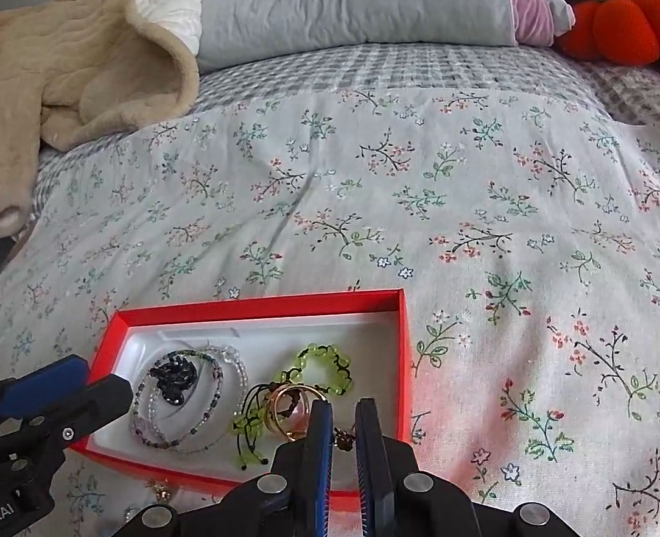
The range from the camera to point 607,366 is 16.7 centimetres.
The range from the camera to point 617,67 is 43.5 centimetres.
The range from the camera to point 653,225 is 23.8 centimetres.
The range from the camera to point 495,134 is 32.3 centimetres.
The range from the camera to point 169,523 is 6.0 centimetres.
The range from the camera to point 67,408 is 11.2 centimetres.
